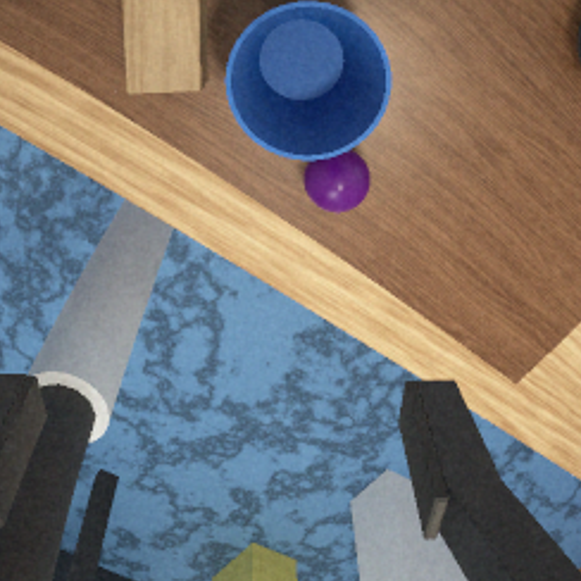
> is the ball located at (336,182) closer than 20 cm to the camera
No
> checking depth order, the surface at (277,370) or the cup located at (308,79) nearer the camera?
The cup located at (308,79)
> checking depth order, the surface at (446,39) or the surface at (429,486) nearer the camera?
The surface at (429,486)
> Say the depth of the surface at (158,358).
About 148.5 cm
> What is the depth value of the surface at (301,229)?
About 47.7 cm
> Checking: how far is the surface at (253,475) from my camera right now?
About 168.9 cm
